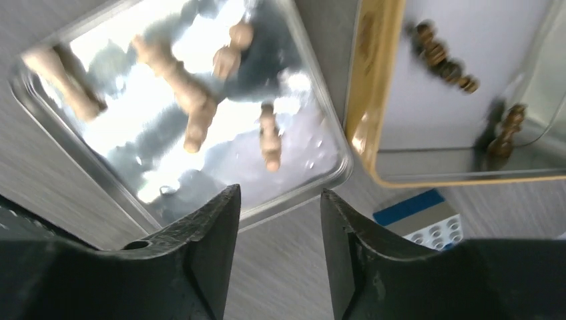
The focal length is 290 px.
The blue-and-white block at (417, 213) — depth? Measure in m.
0.259

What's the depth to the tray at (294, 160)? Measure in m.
0.240

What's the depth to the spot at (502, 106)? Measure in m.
0.237

